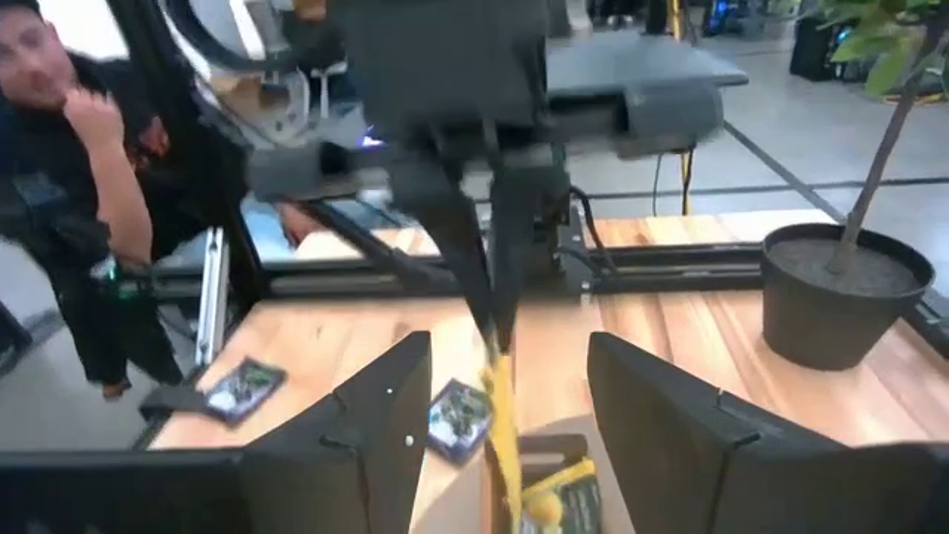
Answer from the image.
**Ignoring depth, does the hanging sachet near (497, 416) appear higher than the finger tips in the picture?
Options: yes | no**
no

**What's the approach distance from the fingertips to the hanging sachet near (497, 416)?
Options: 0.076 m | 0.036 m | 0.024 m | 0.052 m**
0.052 m

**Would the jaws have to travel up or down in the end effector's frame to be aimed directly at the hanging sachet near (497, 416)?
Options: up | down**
down

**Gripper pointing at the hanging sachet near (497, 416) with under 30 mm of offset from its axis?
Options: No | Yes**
No

